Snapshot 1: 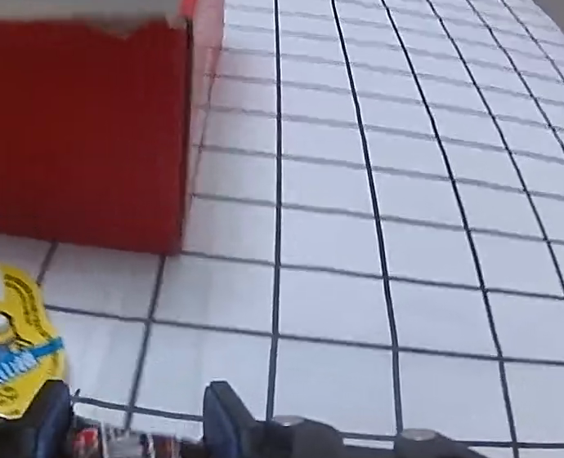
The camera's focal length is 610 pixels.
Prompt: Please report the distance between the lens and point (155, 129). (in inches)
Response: 8.0 inches

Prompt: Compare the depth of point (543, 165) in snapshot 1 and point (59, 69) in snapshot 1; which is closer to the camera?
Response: point (59, 69) in snapshot 1

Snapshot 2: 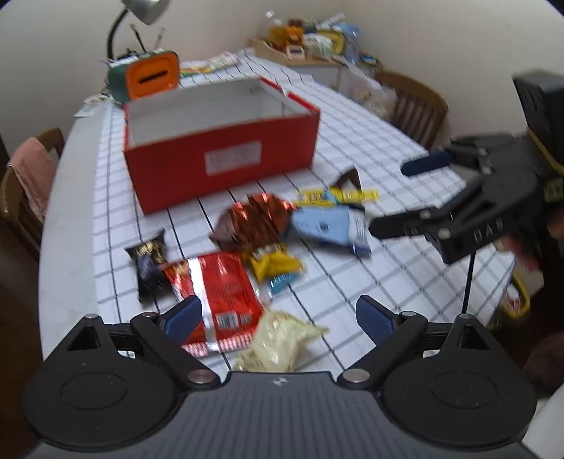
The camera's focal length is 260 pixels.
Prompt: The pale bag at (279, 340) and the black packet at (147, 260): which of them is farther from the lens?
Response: the black packet

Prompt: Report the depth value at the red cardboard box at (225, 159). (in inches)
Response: 13.5 inches

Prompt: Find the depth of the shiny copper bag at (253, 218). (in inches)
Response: 11.2 inches

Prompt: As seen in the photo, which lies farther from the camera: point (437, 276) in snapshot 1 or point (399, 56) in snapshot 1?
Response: point (399, 56) in snapshot 1

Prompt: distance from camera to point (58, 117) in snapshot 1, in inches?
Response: 7.8 inches

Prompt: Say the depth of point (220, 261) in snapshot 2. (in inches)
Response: 10.3 inches

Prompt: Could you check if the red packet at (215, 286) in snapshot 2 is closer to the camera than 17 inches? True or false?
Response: true

